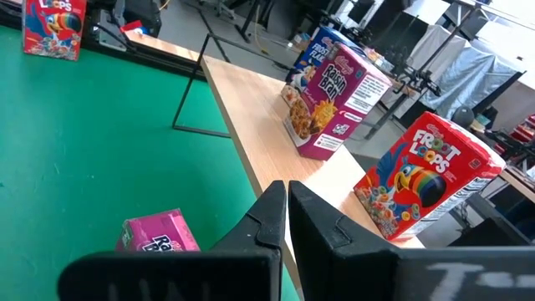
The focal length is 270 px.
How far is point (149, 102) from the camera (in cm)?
51.2
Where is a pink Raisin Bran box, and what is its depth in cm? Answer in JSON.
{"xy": [346, 88], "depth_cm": 29.4}
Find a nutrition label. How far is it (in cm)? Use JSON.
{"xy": [372, 88], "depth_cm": 28.9}
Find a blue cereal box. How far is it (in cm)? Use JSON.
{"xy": [326, 37], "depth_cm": 38.1}
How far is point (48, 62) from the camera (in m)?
0.46
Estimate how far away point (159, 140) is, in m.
0.45
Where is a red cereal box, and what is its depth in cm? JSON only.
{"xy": [439, 164], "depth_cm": 24.8}
